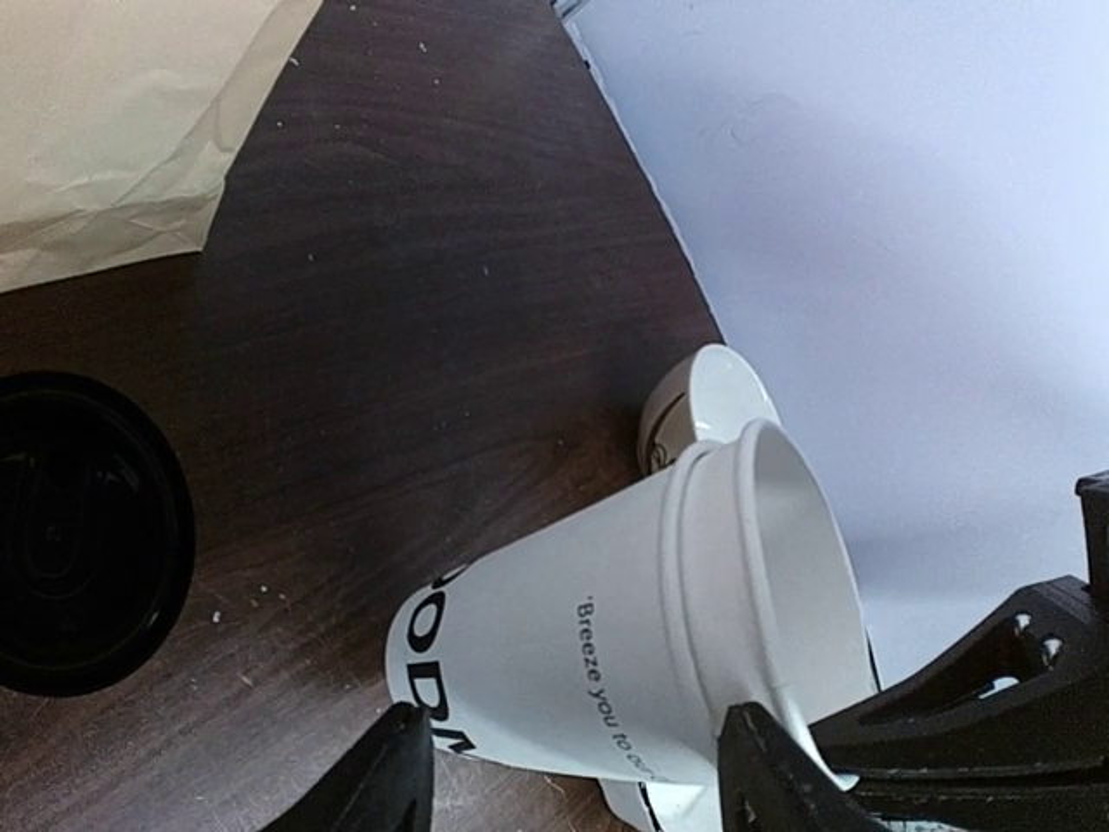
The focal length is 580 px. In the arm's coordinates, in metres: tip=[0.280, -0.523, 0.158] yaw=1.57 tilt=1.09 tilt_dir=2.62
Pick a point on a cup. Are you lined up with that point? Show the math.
Cup: pixel (588, 642)
Spot straight below the gripper: (307, 697)
Gap right in the image: about 0.010 m
Gap up in the image: about 0.019 m
Image right, in the arm's axes = (cos(yaw), sin(yaw)) = (cos(1.57), sin(1.57)) = (0.001, 1.000)
Image up, in the arm's axes = (-sin(yaw), cos(yaw)) = (-1.000, 0.001)
Move = gap right * image right + gap up * image up = 0.010 * (0.001, 1.000) + 0.019 * (-1.000, 0.001) = (-0.019, 0.010) m
New position = tip + move = (0.280, -0.523) + (-0.019, 0.010) = (0.261, -0.513) m
Length of the move = sqrt((-0.019)^2 + 0.010^2) = 0.021 m
Lined up (within 0.02 m)? 0.021 >= 0.02, so no
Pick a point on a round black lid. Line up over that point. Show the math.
Round black lid: pixel (70, 527)
Spot straight below the gripper: (307, 697)
Gap right in the image: about -0.095 m
Gap up in the image: about 0.037 m
Image right, in the arm's axes = (cos(yaw), sin(yaw)) = (cos(1.57), sin(1.57)) = (0.001, 1.000)
Image up, in the arm's axes = (-sin(yaw), cos(yaw)) = (-1.000, 0.001)
Move = gap right * image right + gap up * image up = -0.095 * (0.001, 1.000) + 0.037 * (-1.000, 0.001) = (-0.037, -0.095) m
New position = tip + move = (0.280, -0.523) + (-0.037, -0.095) = (0.243, -0.618) m
Length of the move = sqrt((-0.037)^2 + (-0.095)^2) = 0.102 m
Lined up already (within 0.02 m)? 0.102 >= 0.02, so no
